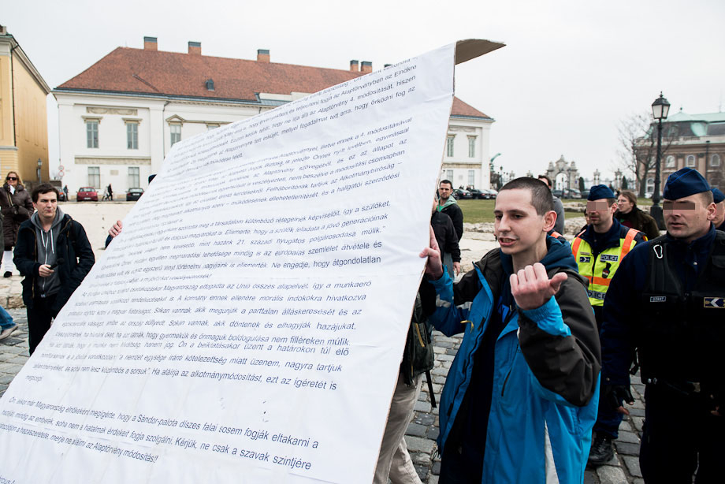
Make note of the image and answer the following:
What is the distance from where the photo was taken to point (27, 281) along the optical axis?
14.2ft

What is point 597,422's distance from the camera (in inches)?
145

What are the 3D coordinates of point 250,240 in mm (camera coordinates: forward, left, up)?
(1761, 417, 4)

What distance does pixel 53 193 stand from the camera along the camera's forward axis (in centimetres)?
443

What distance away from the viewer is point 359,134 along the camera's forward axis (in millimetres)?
1744

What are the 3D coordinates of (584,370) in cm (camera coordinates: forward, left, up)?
(153, -72, -42)

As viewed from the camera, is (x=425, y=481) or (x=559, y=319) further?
(x=425, y=481)

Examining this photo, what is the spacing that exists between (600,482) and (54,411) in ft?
10.9

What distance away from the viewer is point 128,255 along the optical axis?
219 cm

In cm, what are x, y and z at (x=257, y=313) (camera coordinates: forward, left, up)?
(153, 34, -23)

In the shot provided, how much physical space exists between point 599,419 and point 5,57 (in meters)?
51.7

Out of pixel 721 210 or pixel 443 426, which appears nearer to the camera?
pixel 443 426

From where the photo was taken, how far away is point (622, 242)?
4078mm

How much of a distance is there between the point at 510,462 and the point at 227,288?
48.0 inches

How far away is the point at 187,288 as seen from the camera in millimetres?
1764

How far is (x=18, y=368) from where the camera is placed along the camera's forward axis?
5.39m

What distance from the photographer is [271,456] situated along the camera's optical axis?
1.20m

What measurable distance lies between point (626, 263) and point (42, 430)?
2.89m

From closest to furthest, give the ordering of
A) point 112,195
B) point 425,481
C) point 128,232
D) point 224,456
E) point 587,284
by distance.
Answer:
point 224,456 < point 587,284 < point 128,232 < point 425,481 < point 112,195

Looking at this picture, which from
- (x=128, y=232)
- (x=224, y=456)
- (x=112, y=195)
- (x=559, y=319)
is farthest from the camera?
(x=112, y=195)

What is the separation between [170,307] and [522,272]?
125 cm

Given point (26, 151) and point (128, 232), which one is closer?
point (128, 232)

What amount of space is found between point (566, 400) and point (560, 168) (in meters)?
57.2
